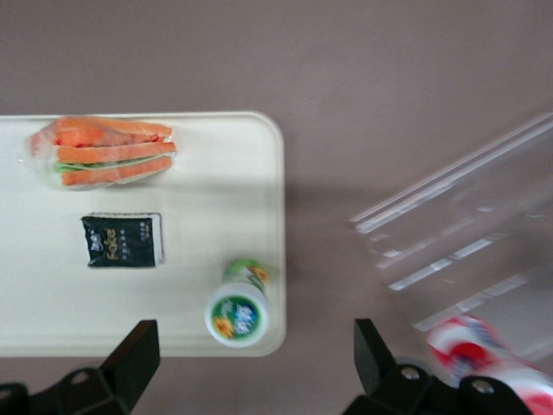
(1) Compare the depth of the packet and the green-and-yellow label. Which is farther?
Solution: The packet
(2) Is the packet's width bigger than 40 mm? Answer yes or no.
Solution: Yes
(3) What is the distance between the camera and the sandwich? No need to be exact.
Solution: About 271 mm
